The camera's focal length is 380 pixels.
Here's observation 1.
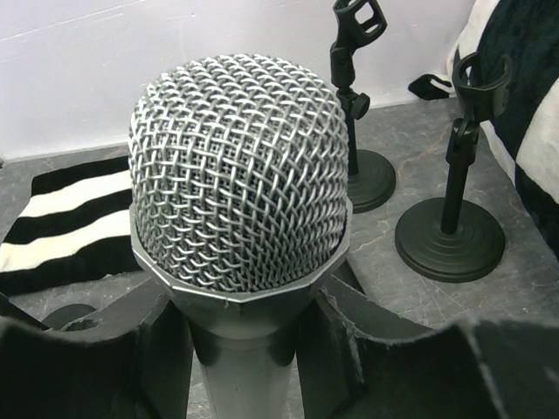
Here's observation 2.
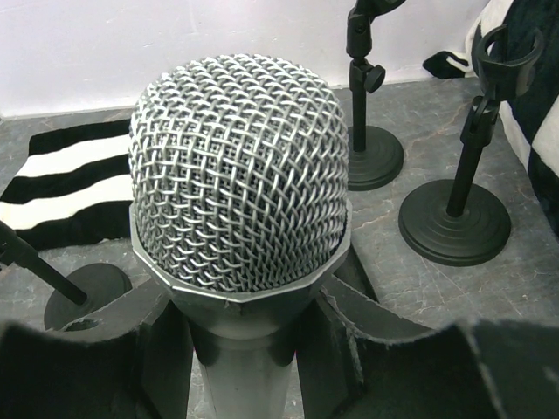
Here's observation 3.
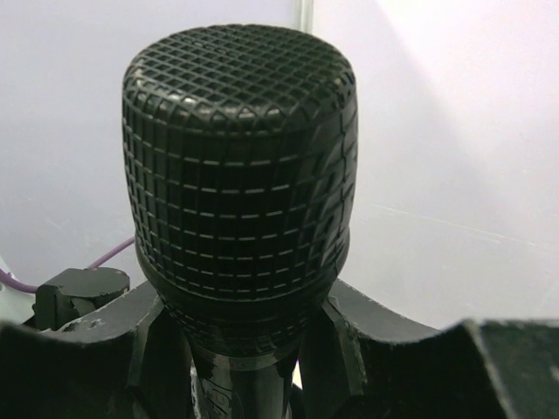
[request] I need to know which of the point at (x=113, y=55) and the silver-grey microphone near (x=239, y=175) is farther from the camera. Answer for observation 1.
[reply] point at (x=113, y=55)
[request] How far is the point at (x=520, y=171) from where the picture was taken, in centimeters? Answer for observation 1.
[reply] 38.3
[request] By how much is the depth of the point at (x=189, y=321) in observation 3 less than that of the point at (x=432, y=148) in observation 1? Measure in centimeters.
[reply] 47.5
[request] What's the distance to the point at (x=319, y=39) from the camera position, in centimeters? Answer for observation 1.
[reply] 59.7
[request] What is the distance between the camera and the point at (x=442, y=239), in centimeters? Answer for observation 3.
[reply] 71.2
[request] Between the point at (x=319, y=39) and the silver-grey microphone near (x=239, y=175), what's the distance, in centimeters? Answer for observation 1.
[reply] 59.5
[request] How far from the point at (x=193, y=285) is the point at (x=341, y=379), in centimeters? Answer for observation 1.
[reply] 3.2
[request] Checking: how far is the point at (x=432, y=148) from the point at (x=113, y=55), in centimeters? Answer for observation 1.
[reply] 54.6
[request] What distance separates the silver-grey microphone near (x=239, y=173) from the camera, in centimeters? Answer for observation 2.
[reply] 6.6
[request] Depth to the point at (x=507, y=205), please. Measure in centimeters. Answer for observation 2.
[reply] 44.5
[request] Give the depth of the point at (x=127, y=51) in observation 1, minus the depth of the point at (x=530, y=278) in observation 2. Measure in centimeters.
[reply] 24.0
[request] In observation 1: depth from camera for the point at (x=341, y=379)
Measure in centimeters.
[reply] 6.7
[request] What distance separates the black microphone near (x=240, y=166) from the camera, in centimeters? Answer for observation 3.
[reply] 5.0
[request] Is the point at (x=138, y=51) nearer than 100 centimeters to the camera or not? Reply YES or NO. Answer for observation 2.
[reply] YES.
